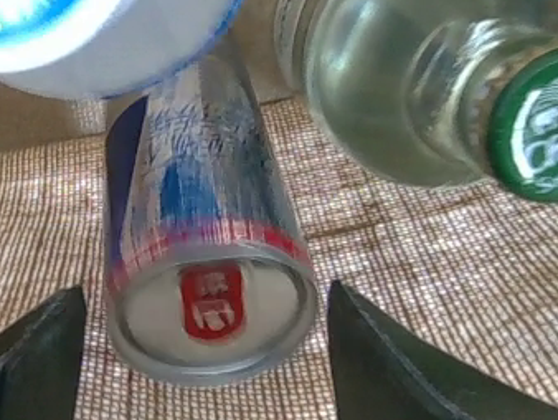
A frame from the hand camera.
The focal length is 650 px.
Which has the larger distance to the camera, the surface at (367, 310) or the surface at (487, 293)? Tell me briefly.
That's the surface at (487, 293).

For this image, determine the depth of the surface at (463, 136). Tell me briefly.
The surface at (463, 136) sits about 122 mm away.

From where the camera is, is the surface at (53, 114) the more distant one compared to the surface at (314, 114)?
yes

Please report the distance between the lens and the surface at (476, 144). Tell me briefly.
The depth is 117 mm.

